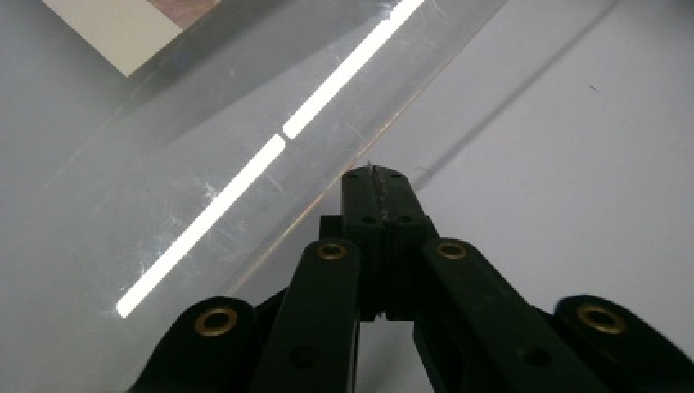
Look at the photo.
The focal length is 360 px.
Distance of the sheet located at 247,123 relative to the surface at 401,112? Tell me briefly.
They're about 0.061 m apart.
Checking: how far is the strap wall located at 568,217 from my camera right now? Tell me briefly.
I can't tell, because I don't see any strap wall.
